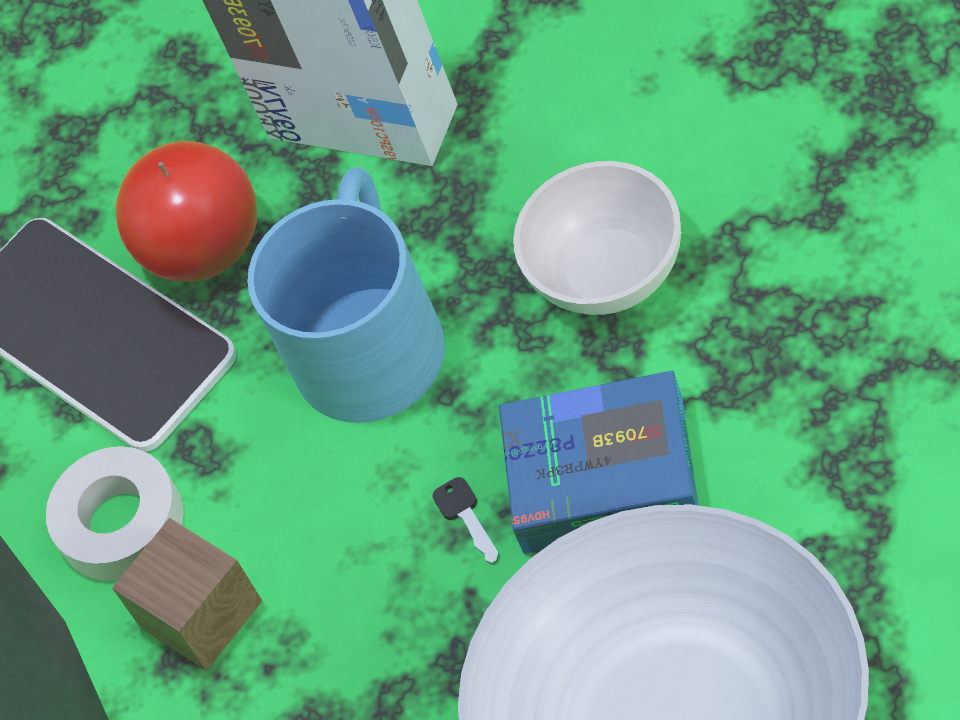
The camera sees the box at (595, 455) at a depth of 1.45 m.
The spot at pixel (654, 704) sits 1.40 m from the camera.
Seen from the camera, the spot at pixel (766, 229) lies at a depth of 1.53 m.
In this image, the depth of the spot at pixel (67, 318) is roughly 1.58 m.
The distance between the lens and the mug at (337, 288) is 1.55 m.
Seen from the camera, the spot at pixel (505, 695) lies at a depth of 1.40 m.
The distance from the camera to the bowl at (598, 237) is 1.54 m.
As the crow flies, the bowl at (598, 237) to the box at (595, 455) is 0.14 m.
